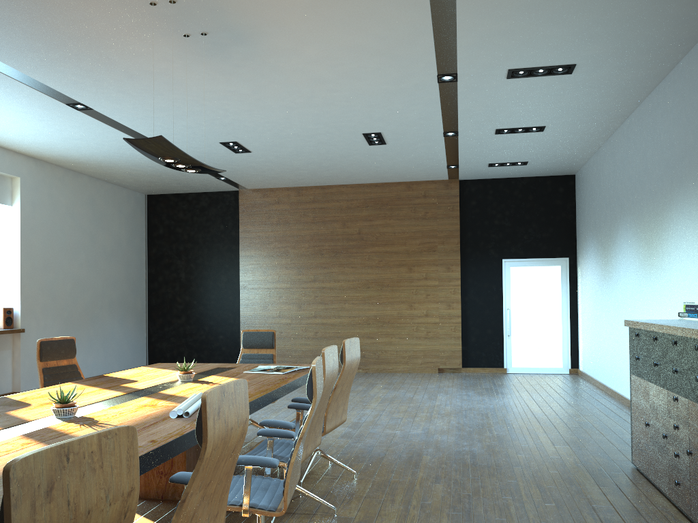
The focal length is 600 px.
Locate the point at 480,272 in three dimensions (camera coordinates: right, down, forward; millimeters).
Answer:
(2520, -331, 11535)

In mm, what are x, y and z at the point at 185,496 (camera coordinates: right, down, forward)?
(-561, 710, 2066)

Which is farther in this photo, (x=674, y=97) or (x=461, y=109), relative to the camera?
(x=461, y=109)

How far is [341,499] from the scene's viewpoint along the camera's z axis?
4331 millimetres

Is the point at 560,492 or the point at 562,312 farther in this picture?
the point at 562,312

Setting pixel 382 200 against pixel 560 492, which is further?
pixel 382 200

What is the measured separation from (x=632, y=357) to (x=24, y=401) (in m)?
4.60

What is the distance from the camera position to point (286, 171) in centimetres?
1071

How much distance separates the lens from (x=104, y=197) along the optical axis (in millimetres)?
11343

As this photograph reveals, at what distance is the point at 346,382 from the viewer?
4.88 meters

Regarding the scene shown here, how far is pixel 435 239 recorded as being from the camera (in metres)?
11.6

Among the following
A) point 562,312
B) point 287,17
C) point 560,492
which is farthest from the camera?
point 562,312

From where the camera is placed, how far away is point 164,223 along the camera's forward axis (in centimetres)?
1274

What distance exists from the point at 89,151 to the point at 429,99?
531cm

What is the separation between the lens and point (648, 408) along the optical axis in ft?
15.1

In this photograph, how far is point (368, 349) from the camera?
11.8m

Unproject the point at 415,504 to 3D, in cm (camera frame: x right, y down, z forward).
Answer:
(46, 150, 421)

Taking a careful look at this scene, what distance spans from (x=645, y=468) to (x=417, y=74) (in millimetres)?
4180

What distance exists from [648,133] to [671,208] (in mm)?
1177

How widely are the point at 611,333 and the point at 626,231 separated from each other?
64.3 inches

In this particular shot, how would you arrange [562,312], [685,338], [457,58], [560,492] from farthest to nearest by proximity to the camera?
[562,312] → [457,58] → [560,492] → [685,338]

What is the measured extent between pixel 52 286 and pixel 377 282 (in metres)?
5.75

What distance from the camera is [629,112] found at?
7.50m
